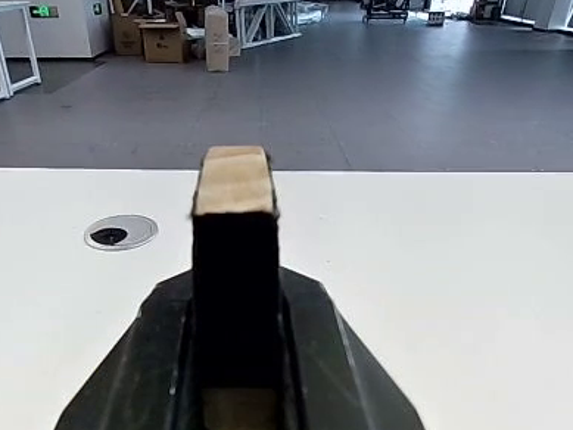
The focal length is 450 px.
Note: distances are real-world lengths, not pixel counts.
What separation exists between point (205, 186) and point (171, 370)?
0.093ft

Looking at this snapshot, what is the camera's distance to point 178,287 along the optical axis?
0.249 feet

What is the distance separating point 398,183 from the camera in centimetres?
43.4

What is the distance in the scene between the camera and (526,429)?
8.30 inches

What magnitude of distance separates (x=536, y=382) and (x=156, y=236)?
0.865 ft

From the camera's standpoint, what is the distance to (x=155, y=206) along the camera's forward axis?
1.269 feet

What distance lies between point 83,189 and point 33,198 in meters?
0.045

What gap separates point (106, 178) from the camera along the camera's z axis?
0.434 metres

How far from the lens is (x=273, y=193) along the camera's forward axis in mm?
68

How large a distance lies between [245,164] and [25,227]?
347 millimetres

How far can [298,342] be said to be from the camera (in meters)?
0.065

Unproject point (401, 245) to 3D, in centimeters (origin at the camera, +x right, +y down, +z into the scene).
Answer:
(8.5, 2.3, 34.5)

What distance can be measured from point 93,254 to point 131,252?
2.9cm

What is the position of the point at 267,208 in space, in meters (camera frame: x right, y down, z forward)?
(-0.003, -0.001, 0.065)

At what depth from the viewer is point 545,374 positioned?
0.784 feet

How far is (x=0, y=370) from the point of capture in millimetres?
222

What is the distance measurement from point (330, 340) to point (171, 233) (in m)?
0.303

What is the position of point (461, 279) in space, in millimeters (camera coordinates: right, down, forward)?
(116, 44, 309)
